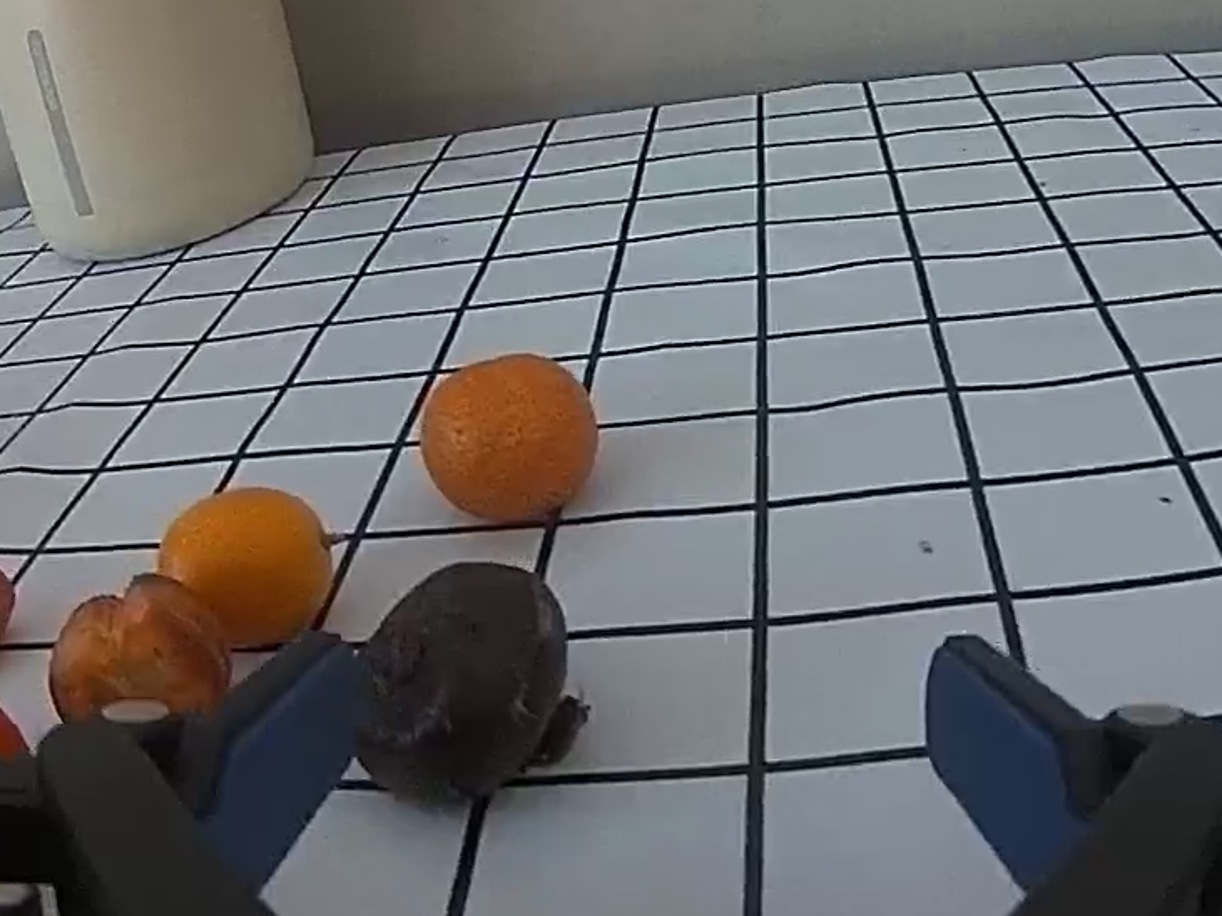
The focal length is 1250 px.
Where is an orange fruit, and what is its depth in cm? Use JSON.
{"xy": [512, 437], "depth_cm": 26.7}
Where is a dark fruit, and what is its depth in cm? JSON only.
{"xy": [467, 656], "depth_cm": 19.6}
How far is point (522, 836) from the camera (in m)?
0.195
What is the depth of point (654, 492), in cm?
28.4
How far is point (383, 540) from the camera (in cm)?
28.2
